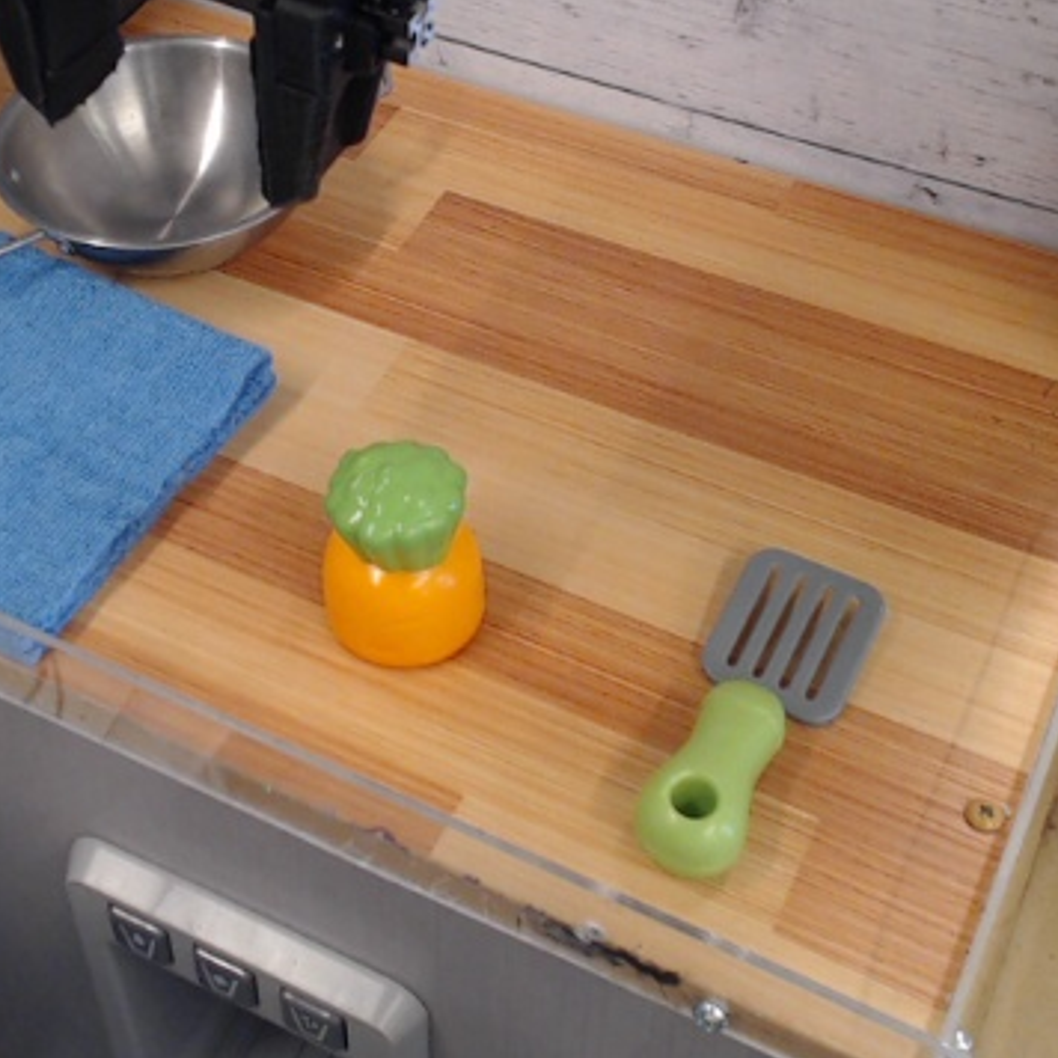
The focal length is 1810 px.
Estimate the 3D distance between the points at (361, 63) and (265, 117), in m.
0.020
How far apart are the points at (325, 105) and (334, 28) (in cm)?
1.6
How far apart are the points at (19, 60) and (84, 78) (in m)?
0.019
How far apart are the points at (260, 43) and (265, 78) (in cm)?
0.8
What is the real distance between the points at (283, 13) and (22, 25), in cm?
6.3
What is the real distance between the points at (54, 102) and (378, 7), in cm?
8.2
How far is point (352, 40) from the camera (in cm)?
31.7
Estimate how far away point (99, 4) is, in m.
0.362
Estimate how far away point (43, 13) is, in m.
0.345
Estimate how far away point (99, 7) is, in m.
0.363
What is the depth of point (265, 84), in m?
0.321
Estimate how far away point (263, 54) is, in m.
0.317
